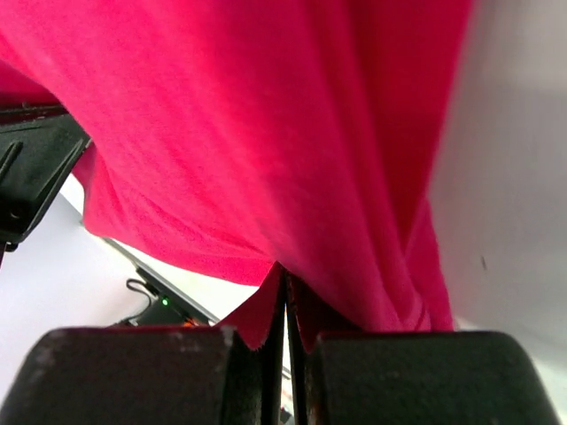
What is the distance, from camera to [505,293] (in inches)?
3.43

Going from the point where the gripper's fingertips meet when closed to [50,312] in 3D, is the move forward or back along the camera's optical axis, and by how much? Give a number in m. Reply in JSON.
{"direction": "forward", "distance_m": 0.574}

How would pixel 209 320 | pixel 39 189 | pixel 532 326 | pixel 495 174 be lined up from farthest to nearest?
pixel 209 320 → pixel 39 189 → pixel 532 326 → pixel 495 174

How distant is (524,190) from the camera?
0.065 m

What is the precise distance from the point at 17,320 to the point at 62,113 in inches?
28.54

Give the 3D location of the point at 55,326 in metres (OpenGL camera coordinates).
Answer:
(-0.508, -0.233, -0.743)

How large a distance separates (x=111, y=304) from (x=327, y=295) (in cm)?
88.4

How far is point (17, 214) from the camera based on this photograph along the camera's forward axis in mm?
181

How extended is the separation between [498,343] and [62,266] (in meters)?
0.841

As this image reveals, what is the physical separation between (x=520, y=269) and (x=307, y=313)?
5.1 centimetres

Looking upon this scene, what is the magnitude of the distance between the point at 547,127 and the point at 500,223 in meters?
0.024

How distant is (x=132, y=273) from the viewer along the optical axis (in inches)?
25.10

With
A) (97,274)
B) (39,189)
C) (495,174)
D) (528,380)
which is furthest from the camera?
(97,274)

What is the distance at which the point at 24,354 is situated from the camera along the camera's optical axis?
2.331ft

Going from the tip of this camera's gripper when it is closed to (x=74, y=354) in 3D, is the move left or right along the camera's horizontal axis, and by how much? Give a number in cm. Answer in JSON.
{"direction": "left", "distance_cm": 1.9}

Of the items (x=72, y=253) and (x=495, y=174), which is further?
(x=72, y=253)

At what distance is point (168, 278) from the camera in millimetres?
502

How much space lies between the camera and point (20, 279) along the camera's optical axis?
655mm

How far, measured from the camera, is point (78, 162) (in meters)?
0.180

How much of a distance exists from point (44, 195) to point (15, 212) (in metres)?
0.017

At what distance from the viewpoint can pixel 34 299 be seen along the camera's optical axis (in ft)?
2.261

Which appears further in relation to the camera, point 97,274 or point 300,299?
point 97,274

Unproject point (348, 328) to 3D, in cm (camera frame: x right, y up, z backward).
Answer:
(1.4, -2.6, -8.1)

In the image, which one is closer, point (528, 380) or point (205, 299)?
point (528, 380)

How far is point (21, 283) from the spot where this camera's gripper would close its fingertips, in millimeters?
731

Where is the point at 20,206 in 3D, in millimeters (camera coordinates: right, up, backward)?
(-142, 6, -181)

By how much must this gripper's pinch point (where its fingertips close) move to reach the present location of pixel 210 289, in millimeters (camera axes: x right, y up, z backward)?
(-83, -58, -217)
